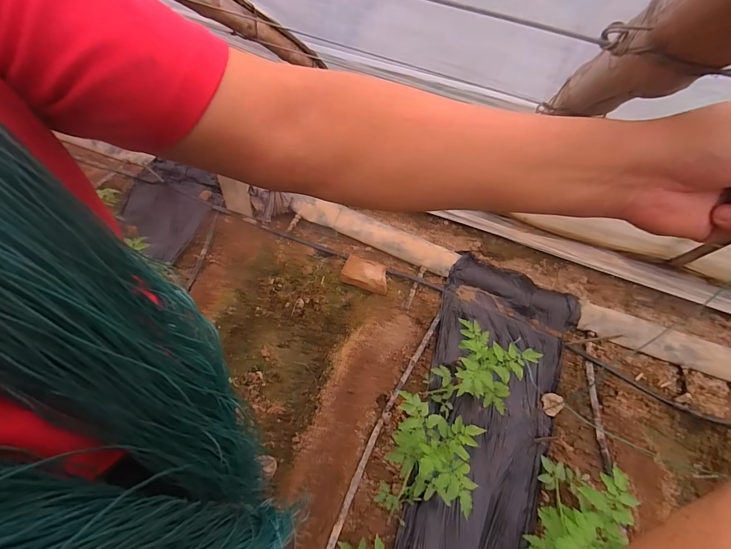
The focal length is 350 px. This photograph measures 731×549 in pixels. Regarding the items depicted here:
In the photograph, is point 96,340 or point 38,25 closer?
point 38,25

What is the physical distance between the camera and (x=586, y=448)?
114.2 cm

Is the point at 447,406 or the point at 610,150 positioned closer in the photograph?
the point at 610,150

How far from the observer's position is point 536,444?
3.772 ft

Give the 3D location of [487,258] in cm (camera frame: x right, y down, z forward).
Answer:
(52.3, -6.8, 148.8)

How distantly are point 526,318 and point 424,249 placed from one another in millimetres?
475

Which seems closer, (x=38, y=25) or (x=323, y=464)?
(x=38, y=25)

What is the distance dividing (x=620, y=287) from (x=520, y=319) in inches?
17.85

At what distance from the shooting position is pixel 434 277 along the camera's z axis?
1.433 metres

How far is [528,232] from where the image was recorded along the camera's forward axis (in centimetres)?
148.7

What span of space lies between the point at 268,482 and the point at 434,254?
990mm

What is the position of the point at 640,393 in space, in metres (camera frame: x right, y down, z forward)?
(0.947, 0.410, 1.195)

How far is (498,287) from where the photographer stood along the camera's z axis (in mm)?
1383

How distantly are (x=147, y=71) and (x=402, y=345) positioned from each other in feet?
3.856

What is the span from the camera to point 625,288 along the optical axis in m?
1.392

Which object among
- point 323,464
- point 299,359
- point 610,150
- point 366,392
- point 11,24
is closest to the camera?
point 11,24

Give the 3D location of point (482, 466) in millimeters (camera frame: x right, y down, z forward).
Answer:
(370, 608, 1101)

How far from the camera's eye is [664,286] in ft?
4.505

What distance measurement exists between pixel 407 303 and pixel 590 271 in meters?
0.775

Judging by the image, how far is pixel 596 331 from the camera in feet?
4.246

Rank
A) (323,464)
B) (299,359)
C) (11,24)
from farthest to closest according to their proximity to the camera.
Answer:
(299,359) > (323,464) > (11,24)

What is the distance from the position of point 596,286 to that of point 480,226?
52.0 centimetres

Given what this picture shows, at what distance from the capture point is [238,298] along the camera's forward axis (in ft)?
4.648
